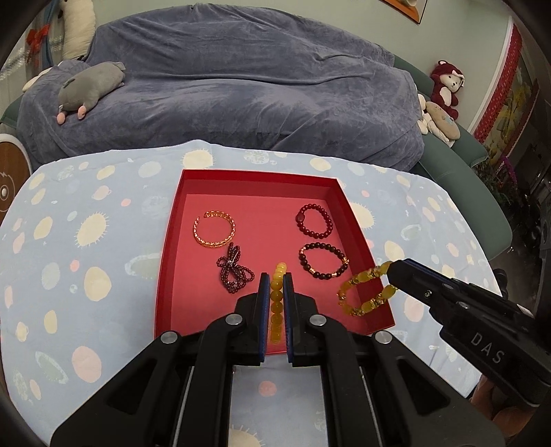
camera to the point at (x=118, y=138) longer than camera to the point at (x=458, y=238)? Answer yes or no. yes
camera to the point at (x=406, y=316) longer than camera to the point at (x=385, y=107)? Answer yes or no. no
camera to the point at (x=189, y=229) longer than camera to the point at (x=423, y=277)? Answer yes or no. yes
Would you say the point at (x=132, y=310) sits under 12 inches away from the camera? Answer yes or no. yes
